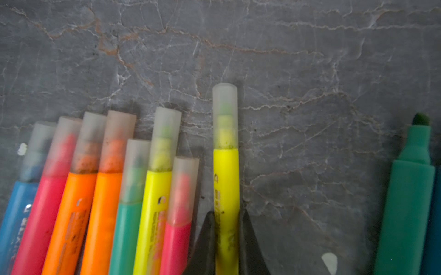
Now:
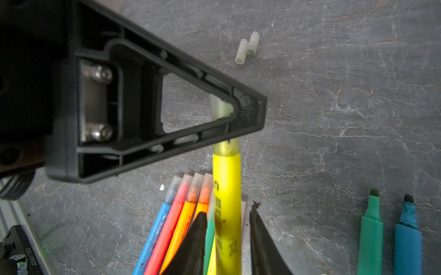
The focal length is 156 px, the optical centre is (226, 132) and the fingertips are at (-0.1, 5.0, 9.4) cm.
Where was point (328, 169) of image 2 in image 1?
[344, 89]
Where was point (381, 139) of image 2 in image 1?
[433, 31]
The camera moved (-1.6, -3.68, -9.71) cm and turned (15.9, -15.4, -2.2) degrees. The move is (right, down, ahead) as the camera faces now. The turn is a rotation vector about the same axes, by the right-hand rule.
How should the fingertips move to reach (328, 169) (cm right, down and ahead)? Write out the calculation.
Same point in image 1: (344, 89)
Lens distortion: small
Without the rotation = (344, 89) rotated by (-15.9, 15.4, 2.2) degrees = (423, 134)
Parallax in x = 423 - 328 = 95 px
Pixels from centre = 423 - 226 = 197 px
Depth = (focal length · move right - pixels from centre · move ahead) / parallax = (156 · (-1.6) - 197 · (-9.71)) / 95 = (-249.6 - (-1912.87)) / 95 = 1663.27 / 95 = 17.5 cm
Right of the camera ≈ 11.4 cm
Down from the camera ≈ 4.0 cm
Offset = (right, down, depth) - fingertips = (11.4, 4.0, 17.5) - (-0.1, 5.0, 9.4) = (11.5, -1.0, 8.1) cm
Between the fingers? no
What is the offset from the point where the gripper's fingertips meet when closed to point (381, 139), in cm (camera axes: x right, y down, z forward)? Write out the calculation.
Same point in image 1: (433, 31)
Lens distortion: small
Without the rotation = (433, 31) rotated by (-15.9, 15.4, 2.2) degrees = (558, 59)
Parallax in x = 558 - 381 = 177 px
Pixels from centre = 558 - 226 = 332 px
Depth = (focal length · move right - pixels from centre · move ahead) / parallax = (156 · (-1.6) - 332 · (-9.71)) / 177 = (-249.6 - (-3223.72)) / 177 = 2974.12 / 177 = 16.8 cm
Right of the camera = (x - centre x) · depth / focal length = (381 - 226) · 16.8 / 156 = 16.7 cm
Down from the camera = (y - centre y) · depth / focal length = (139 - 132) · 16.8 / 156 = 0.8 cm
Offset = (right, down, depth) - fingertips = (16.7, 0.8, 16.8) - (-0.1, 5.0, 9.4) = (16.8, -4.2, 7.4) cm
Between the fingers? no
